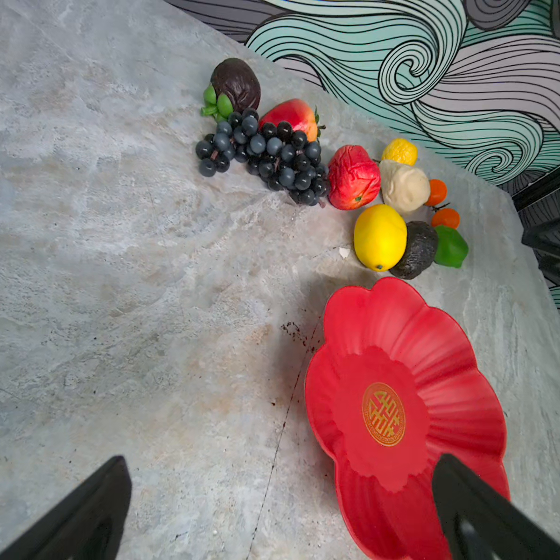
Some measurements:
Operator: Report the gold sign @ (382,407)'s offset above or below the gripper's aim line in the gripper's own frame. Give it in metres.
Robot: down 0.170
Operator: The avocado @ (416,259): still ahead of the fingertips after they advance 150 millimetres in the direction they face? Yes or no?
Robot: Yes.
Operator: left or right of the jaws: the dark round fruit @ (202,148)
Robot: left
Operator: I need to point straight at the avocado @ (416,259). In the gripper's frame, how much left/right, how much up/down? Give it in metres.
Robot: right 0.182, then down 0.066
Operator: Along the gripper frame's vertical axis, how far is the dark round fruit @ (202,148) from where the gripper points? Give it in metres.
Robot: up 0.061
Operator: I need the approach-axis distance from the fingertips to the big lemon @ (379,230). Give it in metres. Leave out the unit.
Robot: 0.301
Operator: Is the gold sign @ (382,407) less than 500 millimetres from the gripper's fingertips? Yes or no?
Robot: Yes.
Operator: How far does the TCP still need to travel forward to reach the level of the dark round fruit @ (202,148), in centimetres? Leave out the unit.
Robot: 30.6
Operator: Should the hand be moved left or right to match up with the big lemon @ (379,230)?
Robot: right
